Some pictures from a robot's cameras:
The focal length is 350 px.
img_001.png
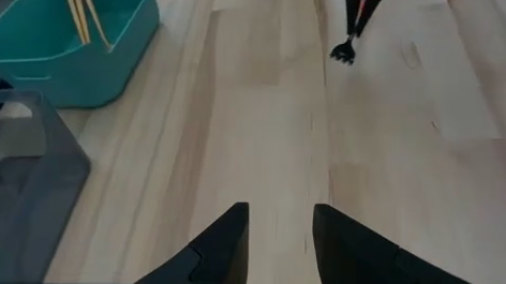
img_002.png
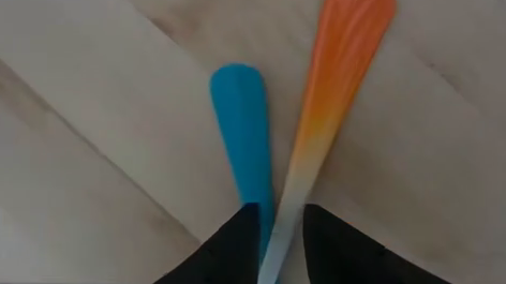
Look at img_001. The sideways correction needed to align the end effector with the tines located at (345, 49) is 77 millimetres right.
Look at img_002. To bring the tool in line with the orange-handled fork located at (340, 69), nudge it right.
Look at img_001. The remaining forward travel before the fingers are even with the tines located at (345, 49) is 260 millimetres.
